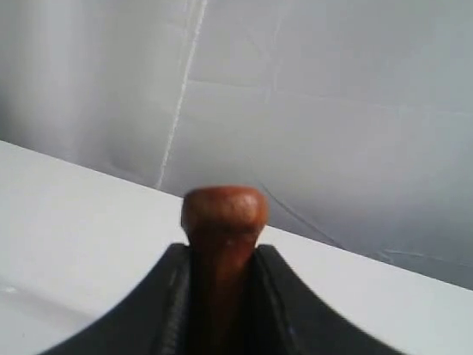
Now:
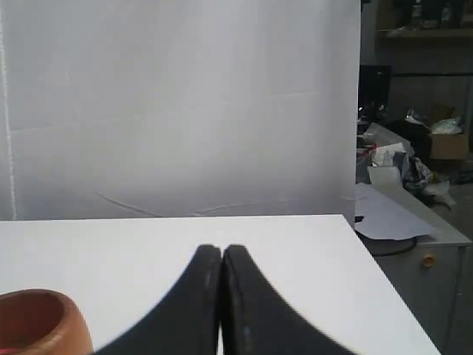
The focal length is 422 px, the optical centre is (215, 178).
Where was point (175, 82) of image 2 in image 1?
[428, 68]
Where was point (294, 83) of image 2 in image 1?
out of view
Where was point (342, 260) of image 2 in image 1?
out of view
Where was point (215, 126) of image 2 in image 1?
[463, 145]
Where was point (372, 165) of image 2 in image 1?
out of view
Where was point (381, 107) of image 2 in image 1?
out of view
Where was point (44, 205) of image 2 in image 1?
[196, 179]
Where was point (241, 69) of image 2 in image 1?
out of view
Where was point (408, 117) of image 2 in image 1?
out of view
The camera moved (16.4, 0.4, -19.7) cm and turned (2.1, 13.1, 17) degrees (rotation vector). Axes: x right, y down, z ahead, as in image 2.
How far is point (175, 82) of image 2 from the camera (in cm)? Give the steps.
Match in image 1: (428, 68)
Lens distortion: small
With the camera's turn undone = (428, 68) rotated by (-2.1, -13.1, -17) degrees = (283, 53)
Shift in x = 283 - 175 = 108 px
Pixels from centre = 283 - 215 = 68 px
Depth = (focal length × move right - pixels from centre × move ahead) / shift = (422 × 16.4 - 68 × (-19.7)) / 108 = (6920.8 - (-1339.6)) / 108 = 8260.4 / 108 = 76.5 cm
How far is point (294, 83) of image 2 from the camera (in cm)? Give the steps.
Match in image 1: out of view, so can't triangulate
Depth ≈ 77.6 cm
